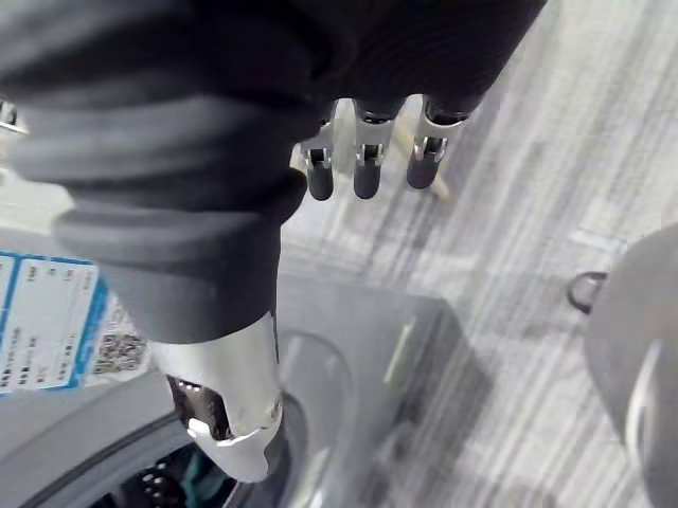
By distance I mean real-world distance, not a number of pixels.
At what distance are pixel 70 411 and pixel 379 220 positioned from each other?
1.873 feet

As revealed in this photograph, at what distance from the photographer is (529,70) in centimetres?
53.0

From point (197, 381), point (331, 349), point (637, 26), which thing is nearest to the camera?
point (197, 381)

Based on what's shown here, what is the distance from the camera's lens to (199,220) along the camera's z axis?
51 millimetres

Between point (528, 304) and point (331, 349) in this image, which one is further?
point (528, 304)

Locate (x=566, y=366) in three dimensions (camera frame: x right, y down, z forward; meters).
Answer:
(0.338, 0.143, 0.457)

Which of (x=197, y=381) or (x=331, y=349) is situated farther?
(x=331, y=349)

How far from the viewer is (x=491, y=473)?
0.492 m

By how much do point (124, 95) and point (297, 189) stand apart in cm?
3.0

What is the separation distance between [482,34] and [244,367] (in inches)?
3.24

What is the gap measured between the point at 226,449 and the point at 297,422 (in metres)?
0.281

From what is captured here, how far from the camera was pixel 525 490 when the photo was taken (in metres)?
0.466

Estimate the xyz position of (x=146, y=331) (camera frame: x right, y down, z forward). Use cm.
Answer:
(-3.5, 1.2, 6.0)

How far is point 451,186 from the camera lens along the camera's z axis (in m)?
0.576

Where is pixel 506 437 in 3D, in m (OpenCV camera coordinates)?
(0.269, 0.261, 0.487)

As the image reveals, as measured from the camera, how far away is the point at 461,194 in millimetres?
566

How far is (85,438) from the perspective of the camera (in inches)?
6.12

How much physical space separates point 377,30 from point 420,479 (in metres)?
0.654

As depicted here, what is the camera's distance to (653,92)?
441mm

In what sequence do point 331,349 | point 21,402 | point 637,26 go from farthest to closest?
point 637,26 → point 331,349 → point 21,402

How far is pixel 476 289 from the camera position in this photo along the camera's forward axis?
1.753 feet

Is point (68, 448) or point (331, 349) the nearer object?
point (68, 448)

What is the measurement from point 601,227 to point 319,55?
0.563m
